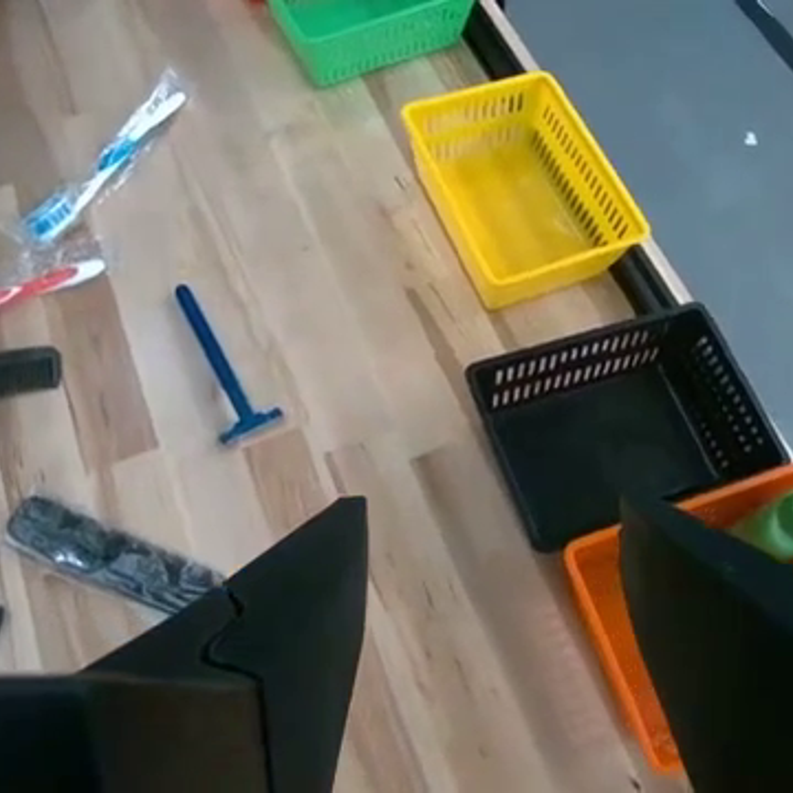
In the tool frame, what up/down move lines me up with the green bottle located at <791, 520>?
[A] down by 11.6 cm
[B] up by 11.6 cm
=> [A] down by 11.6 cm
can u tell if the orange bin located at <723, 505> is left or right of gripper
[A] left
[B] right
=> [B] right
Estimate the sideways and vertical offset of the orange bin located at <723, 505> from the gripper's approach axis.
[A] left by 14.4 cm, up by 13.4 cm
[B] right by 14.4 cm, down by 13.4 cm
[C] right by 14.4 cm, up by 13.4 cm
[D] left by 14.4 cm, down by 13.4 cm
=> [B] right by 14.4 cm, down by 13.4 cm
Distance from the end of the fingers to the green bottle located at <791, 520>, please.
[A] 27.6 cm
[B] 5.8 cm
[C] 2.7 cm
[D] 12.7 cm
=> [A] 27.6 cm
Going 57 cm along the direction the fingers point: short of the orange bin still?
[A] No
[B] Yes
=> [A] No
